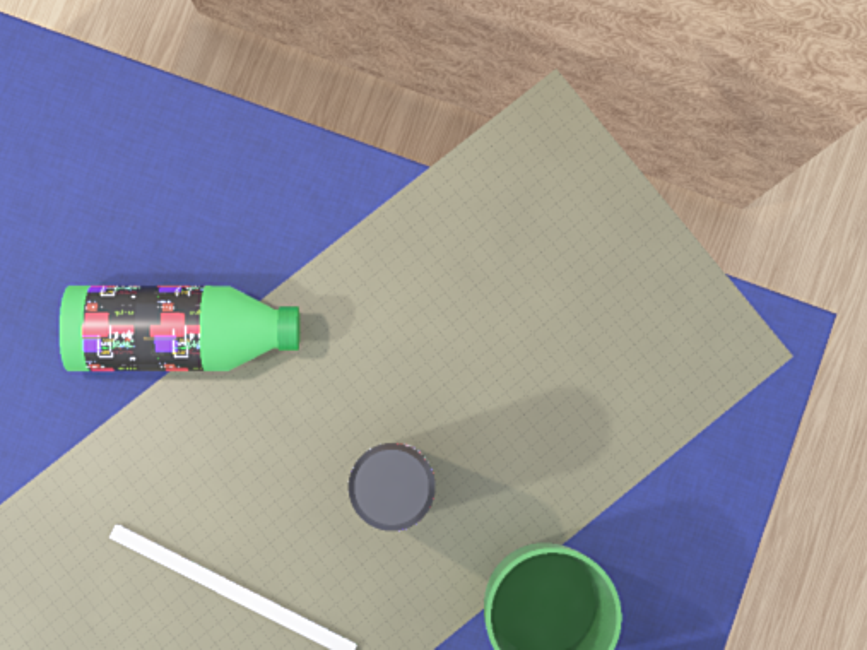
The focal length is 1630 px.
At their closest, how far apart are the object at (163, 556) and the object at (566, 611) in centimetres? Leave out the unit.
8.9
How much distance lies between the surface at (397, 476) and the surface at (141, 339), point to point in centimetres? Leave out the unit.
20.7
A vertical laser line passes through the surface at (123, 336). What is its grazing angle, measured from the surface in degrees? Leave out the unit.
75
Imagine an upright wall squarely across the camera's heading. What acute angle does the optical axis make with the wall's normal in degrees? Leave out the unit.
86
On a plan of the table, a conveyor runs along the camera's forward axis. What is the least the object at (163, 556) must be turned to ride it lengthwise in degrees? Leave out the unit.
68
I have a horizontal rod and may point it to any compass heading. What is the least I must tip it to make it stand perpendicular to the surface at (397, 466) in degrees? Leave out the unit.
90
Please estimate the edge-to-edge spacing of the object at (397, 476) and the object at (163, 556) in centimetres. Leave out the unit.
8.2
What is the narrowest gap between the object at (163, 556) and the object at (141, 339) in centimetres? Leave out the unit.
10.5
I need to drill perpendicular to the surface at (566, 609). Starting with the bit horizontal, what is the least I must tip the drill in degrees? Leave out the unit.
90
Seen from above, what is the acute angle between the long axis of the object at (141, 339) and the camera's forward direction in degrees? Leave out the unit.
86
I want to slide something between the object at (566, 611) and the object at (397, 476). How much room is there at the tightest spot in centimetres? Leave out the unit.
5.9
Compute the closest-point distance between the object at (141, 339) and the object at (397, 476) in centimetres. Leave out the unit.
8.3
